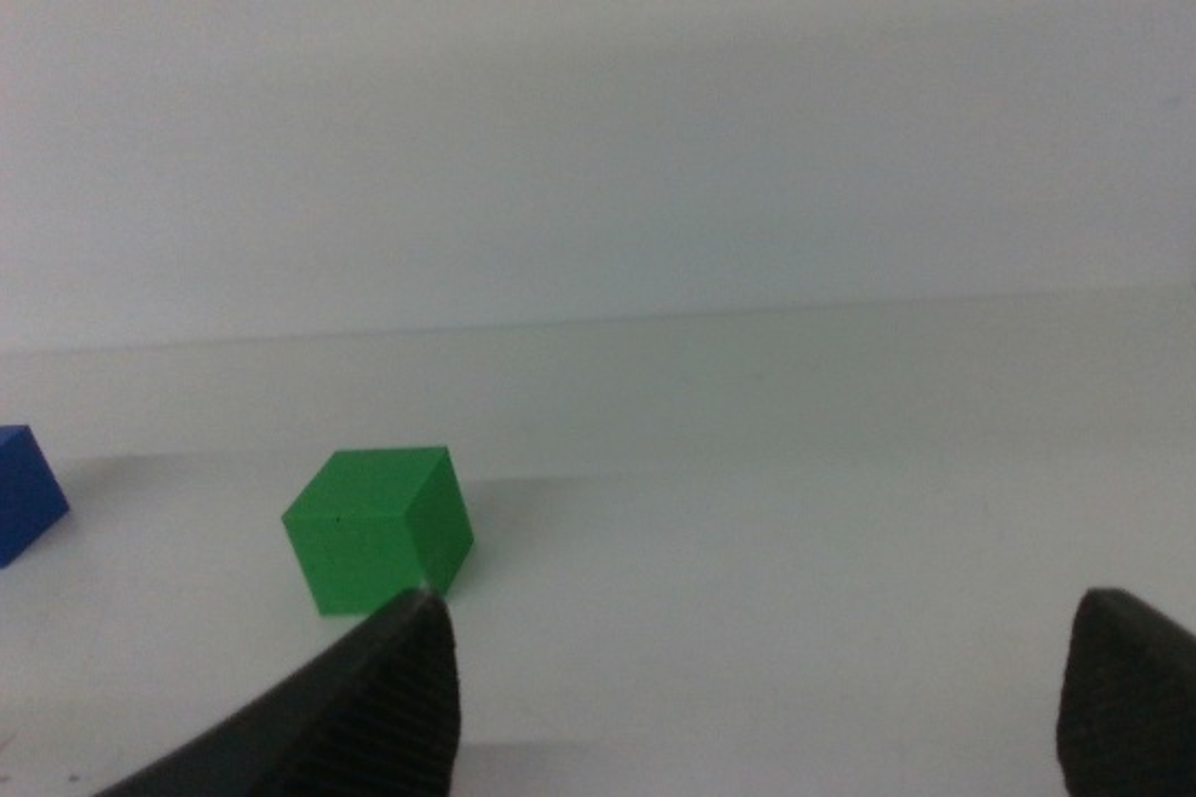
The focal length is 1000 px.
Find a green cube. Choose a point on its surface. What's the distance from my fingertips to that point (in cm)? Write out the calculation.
Where the fingertips would meet: pixel (762, 663), depth: about 11.9 cm
Green cube: pixel (375, 519), depth: about 38.1 cm
Forward = object depth - fingertip depth = 38.1 - 11.9 = 26.2 cm
Right of the fingertips: about -13.2 cm
Down from the fingertips: about 1.5 cm
Total distance = sqrt(forward^2 + right^2 + down^2) = sqrt(26.2^2 + (-13.2)^2 + 1.5^2) = 29.4 cm
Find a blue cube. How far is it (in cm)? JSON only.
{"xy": [29, 494], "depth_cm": 46.9}
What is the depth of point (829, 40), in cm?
55.8
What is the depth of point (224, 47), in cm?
59.3
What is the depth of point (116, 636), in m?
0.402
